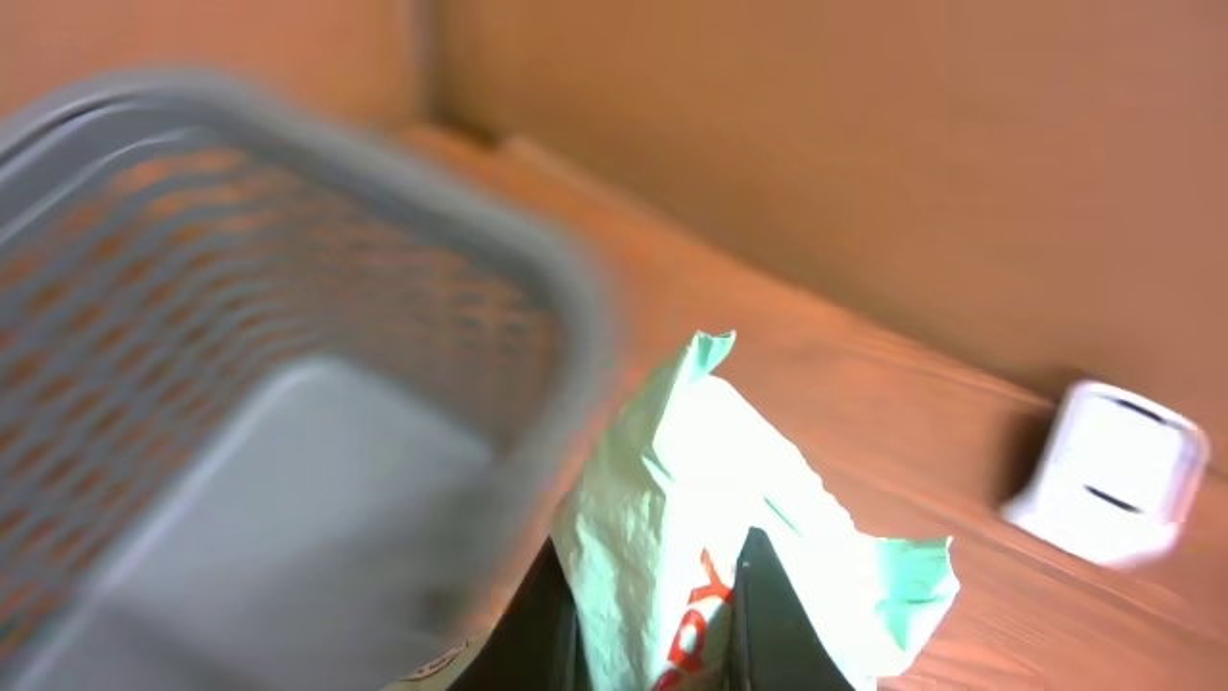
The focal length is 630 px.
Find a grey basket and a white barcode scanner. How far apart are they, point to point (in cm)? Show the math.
Grey basket: at (229, 329), depth ≈ 43.4 cm
White barcode scanner: at (1109, 471), depth ≈ 49.9 cm
Offset in the image plane ≈ 68.0 cm
Depth offset = 49.9 − 43.4 = 6.5 cm
Straight-line distance = √(offset in the image plane² + depth offset²) = √(68.0² + 6.5²) = 68.3 cm
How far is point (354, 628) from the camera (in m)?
0.43
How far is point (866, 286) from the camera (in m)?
0.62
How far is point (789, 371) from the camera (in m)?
0.59
